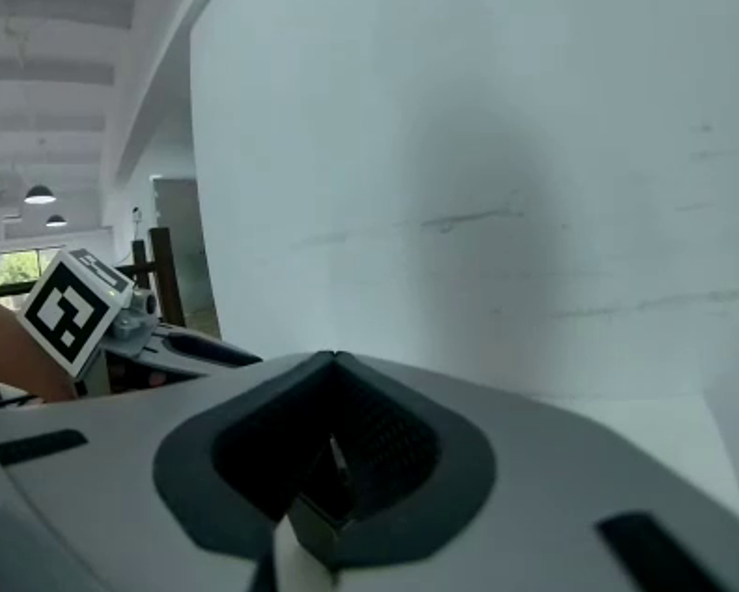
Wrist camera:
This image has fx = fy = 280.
**Am I right that point <398, 376> is closer to the camera than point <592, 279>, or not? (yes/no)**
yes

**Estimate depth: point <127, 111>. Use centimeters. Just the number.**
146.2

**depth of point <195, 75>
Use centimeters. Just the number.**
77.5

**Could you estimate how far point <165, 204> is from the camera? Use centimeters. Just the number.**
340.1

**Which object has the greater depth, point <320, 120> or point <383, 56>?**
point <320, 120>

**distance point <165, 204> and point <383, 56>
Use centimeters. Just the number.**
440.9

